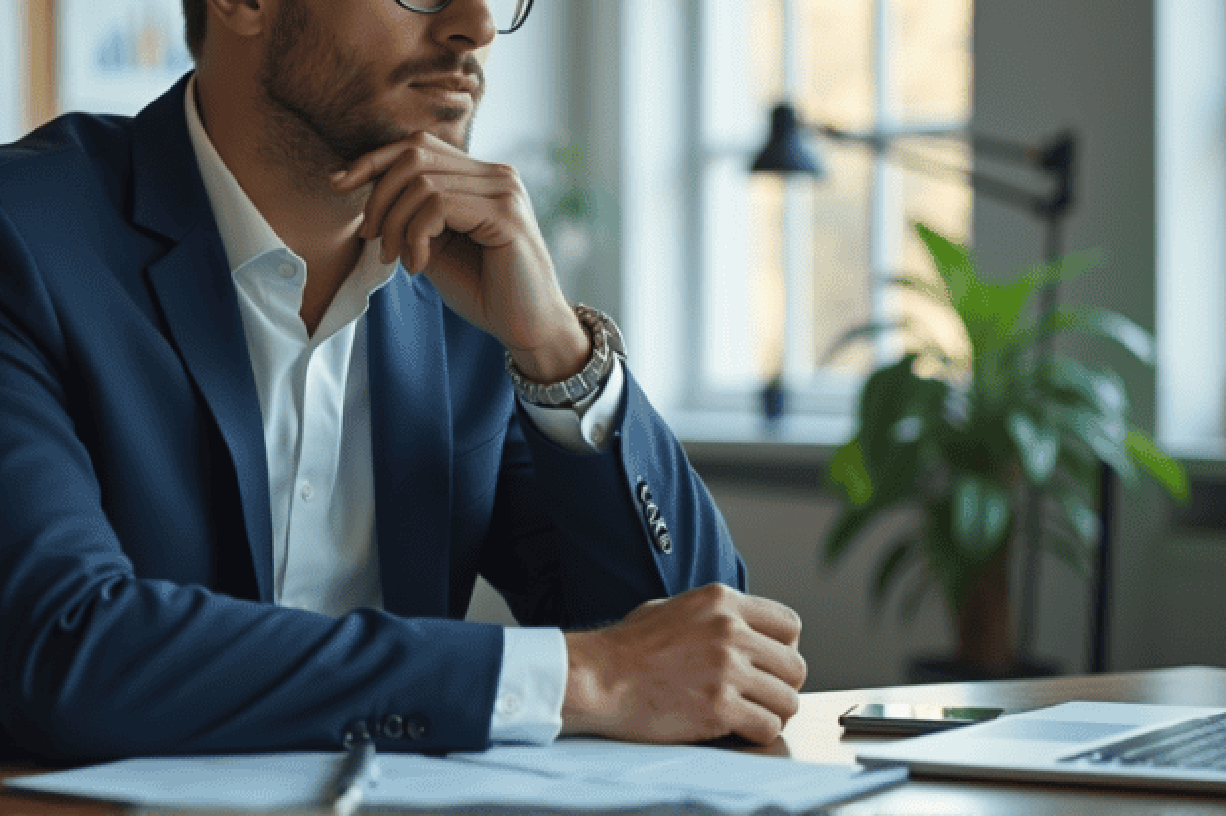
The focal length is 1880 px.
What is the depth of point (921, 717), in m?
1.338
